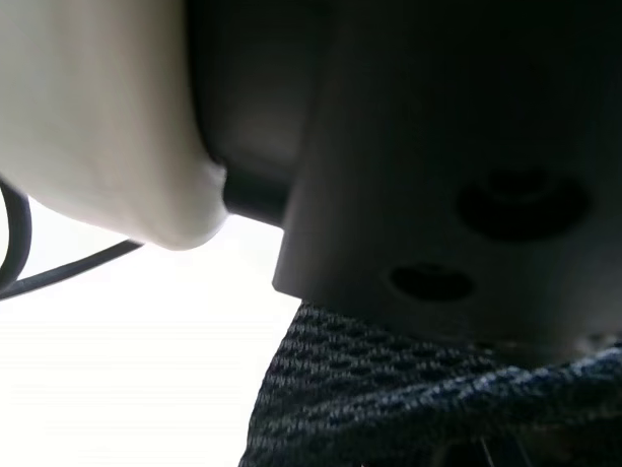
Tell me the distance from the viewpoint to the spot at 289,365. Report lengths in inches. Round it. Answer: 3 in.
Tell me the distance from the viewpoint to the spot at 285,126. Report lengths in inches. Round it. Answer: 2 in.
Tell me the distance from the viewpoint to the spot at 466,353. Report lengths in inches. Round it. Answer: 3 in.
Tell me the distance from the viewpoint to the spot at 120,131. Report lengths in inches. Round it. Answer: 2 in.
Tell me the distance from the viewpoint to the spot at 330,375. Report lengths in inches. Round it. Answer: 3 in.
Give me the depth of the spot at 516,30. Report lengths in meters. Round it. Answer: 0.03 m.
